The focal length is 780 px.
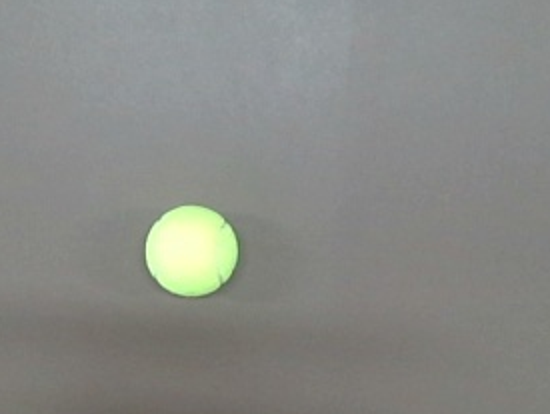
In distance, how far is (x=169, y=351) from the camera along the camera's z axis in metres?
0.593

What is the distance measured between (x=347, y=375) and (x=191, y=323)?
0.419 feet

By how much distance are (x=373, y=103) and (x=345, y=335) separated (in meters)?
0.177

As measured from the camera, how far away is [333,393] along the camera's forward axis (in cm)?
60.6

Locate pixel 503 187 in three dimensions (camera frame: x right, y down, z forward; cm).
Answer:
(16.9, -1.4, 60.2)

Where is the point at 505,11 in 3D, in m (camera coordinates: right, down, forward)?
(0.165, -0.141, 0.592)

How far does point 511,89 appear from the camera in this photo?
1.958ft

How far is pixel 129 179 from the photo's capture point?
58.1 centimetres

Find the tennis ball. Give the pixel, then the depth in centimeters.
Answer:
(193, 251), 53.7 centimeters

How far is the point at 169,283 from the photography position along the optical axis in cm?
54.3

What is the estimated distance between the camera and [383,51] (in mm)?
587

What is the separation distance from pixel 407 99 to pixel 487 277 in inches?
5.84

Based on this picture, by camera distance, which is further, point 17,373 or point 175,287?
point 17,373

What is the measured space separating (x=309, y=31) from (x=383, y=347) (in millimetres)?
245

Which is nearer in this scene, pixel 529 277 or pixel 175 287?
pixel 175 287

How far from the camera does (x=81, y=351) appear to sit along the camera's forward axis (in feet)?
1.929

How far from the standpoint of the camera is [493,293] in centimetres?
60.8
